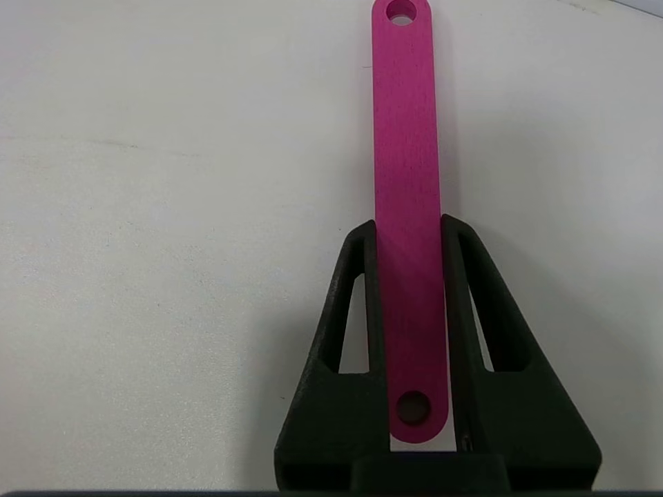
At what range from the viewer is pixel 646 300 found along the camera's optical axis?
0.11m

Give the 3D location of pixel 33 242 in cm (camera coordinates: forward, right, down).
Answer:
(13.7, -8.5, -0.2)

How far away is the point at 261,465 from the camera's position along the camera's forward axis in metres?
0.12

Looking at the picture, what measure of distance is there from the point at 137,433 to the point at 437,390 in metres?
0.08

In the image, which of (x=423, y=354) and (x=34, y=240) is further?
(x=34, y=240)

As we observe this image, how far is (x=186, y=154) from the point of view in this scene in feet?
0.45

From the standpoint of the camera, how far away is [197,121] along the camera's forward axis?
5.47 inches

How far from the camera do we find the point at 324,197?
0.427 ft

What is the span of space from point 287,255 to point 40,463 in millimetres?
85

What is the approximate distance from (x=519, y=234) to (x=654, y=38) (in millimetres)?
75

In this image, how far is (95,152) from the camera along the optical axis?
0.14 meters

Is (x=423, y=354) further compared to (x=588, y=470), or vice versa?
(x=423, y=354)

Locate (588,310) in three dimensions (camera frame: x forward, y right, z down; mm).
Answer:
(116, 70, 17)

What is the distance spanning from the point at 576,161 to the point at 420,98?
0.05 meters

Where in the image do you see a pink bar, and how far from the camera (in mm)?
[407, 172], 122 mm

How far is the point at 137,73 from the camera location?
144 millimetres

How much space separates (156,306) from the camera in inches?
5.11

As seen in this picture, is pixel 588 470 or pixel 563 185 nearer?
pixel 588 470
